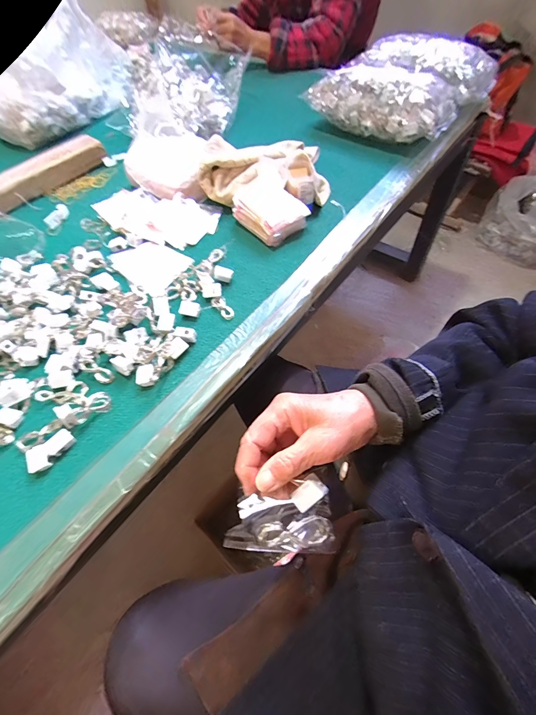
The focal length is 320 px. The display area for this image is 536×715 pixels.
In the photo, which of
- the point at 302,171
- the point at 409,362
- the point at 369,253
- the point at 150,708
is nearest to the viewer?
the point at 409,362

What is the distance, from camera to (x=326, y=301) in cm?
126.2

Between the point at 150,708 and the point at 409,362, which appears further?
the point at 150,708

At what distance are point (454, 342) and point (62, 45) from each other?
1.33 m

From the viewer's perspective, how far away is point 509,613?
0.15 m

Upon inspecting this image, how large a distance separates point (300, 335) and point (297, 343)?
3.9 cm

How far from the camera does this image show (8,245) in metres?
0.60

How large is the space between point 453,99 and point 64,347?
0.87 m

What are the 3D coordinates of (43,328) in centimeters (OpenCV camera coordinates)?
(-32.7, -4.2, 46.4)

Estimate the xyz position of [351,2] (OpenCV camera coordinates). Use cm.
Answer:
(23.9, -102.0, 91.7)

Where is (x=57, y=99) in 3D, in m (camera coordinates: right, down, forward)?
(-0.530, -0.650, 0.803)

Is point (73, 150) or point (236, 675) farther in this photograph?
point (73, 150)

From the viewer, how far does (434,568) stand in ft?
0.66

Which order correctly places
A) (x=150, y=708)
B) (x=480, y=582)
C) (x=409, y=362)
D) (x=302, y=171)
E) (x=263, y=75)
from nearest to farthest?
(x=480, y=582), (x=409, y=362), (x=150, y=708), (x=302, y=171), (x=263, y=75)

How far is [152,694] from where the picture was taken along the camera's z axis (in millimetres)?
332

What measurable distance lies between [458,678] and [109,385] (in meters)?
0.43

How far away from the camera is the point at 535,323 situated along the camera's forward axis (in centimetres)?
25.3

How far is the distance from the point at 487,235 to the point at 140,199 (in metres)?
1.30

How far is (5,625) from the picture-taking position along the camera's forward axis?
0.31 metres

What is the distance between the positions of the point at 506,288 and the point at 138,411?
4.344 ft

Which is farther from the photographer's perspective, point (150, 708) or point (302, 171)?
point (302, 171)

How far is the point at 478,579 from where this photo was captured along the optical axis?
166 millimetres

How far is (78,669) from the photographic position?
0.70m
